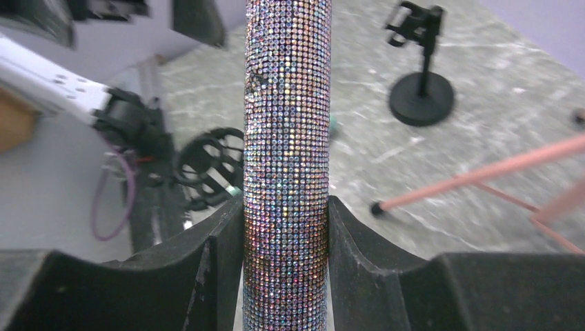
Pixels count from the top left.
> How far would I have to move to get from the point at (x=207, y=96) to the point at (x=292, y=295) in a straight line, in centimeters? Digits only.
62.9
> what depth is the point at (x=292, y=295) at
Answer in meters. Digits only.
0.117
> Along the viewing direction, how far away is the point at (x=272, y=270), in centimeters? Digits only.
11.7
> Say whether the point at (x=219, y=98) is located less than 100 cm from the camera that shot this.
yes
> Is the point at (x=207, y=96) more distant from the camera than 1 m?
no
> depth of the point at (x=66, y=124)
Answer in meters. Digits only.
0.744
